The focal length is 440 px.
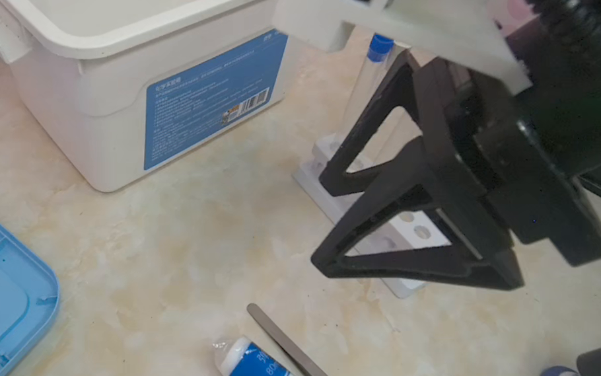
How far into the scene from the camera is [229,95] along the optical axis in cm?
44.9

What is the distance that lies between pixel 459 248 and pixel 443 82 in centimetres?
6.3

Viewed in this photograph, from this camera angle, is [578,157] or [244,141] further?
[244,141]

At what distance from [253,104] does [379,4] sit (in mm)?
348

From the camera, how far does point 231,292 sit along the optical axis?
378mm

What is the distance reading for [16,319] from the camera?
0.301 metres

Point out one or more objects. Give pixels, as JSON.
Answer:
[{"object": "blue-capped test tube", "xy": [377, 64]}, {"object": "white rack", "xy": [411, 230]}]

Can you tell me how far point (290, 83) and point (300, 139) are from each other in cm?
6.6

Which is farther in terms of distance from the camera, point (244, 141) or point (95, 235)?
point (244, 141)

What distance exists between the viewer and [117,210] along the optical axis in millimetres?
399

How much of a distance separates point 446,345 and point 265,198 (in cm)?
19.5

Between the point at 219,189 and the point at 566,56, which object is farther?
the point at 219,189

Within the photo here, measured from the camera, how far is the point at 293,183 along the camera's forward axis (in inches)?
18.92

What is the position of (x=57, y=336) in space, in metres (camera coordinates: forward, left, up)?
(0.309, 0.188, -0.108)

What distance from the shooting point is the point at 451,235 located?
0.202 meters

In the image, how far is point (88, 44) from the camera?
0.271m

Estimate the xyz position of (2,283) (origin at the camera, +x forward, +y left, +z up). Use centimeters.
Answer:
(31.4, 24.1, -7.3)

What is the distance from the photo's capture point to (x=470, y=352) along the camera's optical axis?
408 mm
